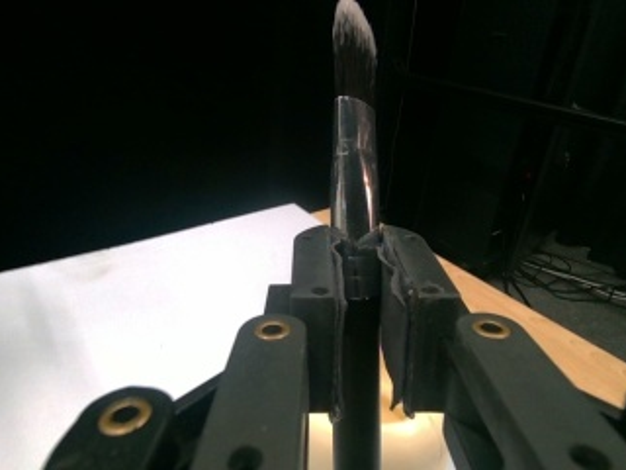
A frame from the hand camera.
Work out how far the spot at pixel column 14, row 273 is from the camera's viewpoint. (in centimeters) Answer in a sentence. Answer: Along the camera's viewing axis, the spot at pixel column 14, row 273 is 41.9 cm out.
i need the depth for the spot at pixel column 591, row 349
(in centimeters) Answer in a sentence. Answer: Looking through the camera, the spot at pixel column 591, row 349 is about 40.9 cm away.
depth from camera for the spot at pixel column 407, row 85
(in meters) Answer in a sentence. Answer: The camera is separated from the spot at pixel column 407, row 85 by 1.314 m.
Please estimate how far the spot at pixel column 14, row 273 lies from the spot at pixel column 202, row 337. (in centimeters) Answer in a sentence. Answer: In the real scene, the spot at pixel column 14, row 273 and the spot at pixel column 202, row 337 are separated by 21.4 cm, point to point.
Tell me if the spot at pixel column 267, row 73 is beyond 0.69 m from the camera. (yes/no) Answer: yes
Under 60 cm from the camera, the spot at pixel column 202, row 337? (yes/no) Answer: yes
